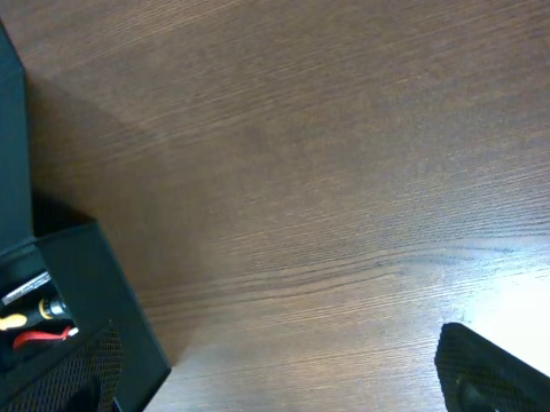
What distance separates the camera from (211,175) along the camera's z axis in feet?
1.175

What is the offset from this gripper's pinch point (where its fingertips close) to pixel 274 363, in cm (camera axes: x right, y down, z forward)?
(-0.1, 12.7, 28.7)

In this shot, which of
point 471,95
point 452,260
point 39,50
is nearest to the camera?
point 471,95

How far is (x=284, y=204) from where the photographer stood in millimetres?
351

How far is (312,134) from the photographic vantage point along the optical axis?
13.23 inches

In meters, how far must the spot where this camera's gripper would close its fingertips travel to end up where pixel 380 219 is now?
0.263

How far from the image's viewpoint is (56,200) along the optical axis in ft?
1.280

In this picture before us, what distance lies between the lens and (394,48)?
0.312 m

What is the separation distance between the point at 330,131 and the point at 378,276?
0.143 m

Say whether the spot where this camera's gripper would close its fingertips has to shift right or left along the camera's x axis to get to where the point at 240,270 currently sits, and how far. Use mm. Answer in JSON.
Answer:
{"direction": "left", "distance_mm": 35}

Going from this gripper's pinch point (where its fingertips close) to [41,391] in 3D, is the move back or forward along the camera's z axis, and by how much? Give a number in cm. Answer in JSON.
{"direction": "back", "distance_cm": 2.9}

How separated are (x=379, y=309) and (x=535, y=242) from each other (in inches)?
5.85

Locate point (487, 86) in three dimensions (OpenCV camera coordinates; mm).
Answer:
(178, -100, 306)

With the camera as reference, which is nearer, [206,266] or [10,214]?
[10,214]

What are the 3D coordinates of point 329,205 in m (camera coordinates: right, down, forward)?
(0.051, -0.001, 0.344)

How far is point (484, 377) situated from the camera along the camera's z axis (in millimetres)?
74

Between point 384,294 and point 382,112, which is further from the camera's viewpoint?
point 384,294

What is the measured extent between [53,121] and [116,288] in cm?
18.1

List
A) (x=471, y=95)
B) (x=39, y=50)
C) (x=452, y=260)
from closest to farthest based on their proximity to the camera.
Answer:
(x=471, y=95)
(x=452, y=260)
(x=39, y=50)

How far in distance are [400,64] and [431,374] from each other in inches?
11.46

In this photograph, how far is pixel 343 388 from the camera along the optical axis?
1.229 ft

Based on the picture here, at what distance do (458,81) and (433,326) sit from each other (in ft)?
0.729

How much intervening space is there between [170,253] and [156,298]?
5.3 cm

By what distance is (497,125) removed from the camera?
310 millimetres

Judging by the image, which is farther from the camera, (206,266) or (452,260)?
(206,266)

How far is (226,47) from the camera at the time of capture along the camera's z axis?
335 millimetres

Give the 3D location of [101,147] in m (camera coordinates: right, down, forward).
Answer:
(-0.173, -0.059, 0.371)
